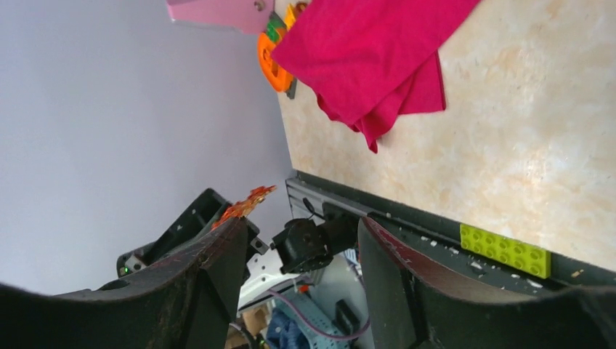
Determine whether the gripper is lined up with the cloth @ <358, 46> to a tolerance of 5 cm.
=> no
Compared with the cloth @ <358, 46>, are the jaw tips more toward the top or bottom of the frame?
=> bottom
